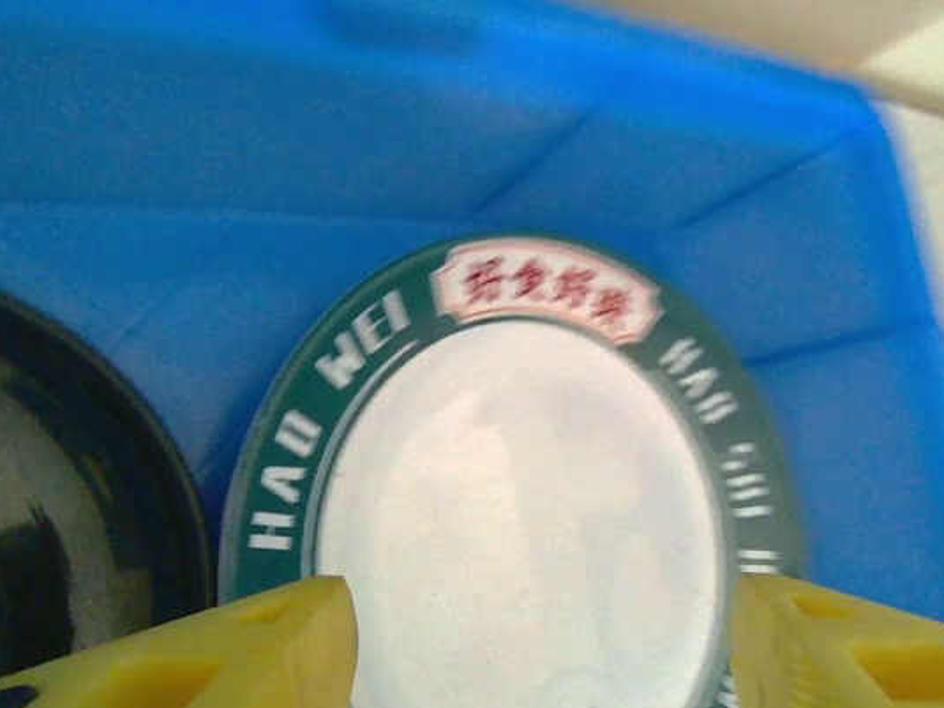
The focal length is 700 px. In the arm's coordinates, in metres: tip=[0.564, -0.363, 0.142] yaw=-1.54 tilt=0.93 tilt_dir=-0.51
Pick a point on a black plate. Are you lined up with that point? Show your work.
Black plate: at (89, 551)
Where the gripper would land, going straight down: (333, 595)
Offset right in the picture ≈ -0.051 m
Offset up in the picture ≈ 0.010 m
Picture right, in the arm's axes = (cos(yaw), sin(yaw)) = (cos(-1.54), sin(-1.54)) = (0.031, -1.000)
Picture up, in the arm's axes = (-sin(yaw), cos(yaw)) = (1.000, 0.031)
Move = offset right · picture right + offset up · picture up = -0.051 · (0.031, -1.000) + 0.010 · (1.000, 0.031) = (0.008, 0.051) m
Goal = tip + move = (0.564, -0.363) + (0.008, 0.051) = (0.572, -0.312) m
Length of the move = √(0.008² + 0.051²) = 0.052 m
Lined up (within 0.02 m)? 0.052 ≥ 0.02, so no
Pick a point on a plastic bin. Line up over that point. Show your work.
Plastic bin: at (221, 122)
Where the gripper would land, going straight down: (333, 595)
Offset right in the picture ≈ -0.042 m
Offset up in the picture ≈ 0.094 m
Picture right, in the arm's axes = (cos(yaw), sin(yaw)) = (cos(-1.54), sin(-1.54)) = (0.031, -1.000)
Picture up, in the arm's axes = (-sin(yaw), cos(yaw)) = (1.000, 0.031)
Move = offset right · picture right + offset up · picture up = -0.042 · (0.031, -1.000) + 0.094 · (1.000, 0.031) = (0.093, 0.045) m
Goal = tip + move = (0.564, -0.363) + (0.093, 0.045) = (0.657, -0.318) m
Length of the move = √(0.093² + 0.045²) = 0.103 m
Lined up before moving (within 0.02 m)? 0.103 ≥ 0.02, so no
